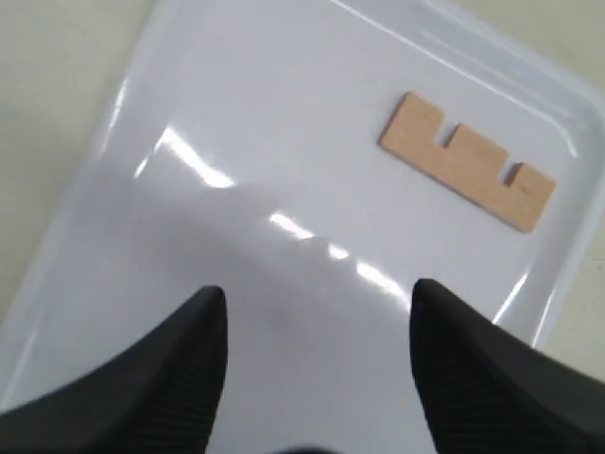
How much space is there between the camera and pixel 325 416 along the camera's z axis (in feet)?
0.633

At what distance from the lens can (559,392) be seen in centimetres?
6.7

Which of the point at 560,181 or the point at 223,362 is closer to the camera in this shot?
the point at 223,362

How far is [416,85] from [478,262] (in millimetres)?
80

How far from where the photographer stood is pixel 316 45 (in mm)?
188

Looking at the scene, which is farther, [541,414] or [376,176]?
[376,176]

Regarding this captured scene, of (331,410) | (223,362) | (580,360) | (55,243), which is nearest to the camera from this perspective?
(223,362)

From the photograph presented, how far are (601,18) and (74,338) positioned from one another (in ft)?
0.863

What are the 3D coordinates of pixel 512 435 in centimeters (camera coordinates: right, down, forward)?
(2.9, 3.2, 6.5)

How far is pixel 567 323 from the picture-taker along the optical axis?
0.698 ft

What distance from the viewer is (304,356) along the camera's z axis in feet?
0.625

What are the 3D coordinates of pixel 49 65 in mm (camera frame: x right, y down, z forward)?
(-91, -52, 171)

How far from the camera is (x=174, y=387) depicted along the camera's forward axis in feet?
0.258

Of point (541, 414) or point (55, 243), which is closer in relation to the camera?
point (541, 414)

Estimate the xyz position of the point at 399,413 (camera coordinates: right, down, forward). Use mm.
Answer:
(41, 87, 198)

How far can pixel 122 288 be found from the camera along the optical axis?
17.7 cm

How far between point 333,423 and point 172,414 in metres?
0.133

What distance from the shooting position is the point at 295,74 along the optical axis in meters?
0.187

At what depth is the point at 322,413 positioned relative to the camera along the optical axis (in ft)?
0.632

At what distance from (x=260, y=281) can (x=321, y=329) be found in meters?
0.033

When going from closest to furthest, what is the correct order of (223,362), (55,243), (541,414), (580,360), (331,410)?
(541,414)
(223,362)
(55,243)
(331,410)
(580,360)

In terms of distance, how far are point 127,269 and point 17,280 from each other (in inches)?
1.50

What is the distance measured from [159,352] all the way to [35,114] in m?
0.127
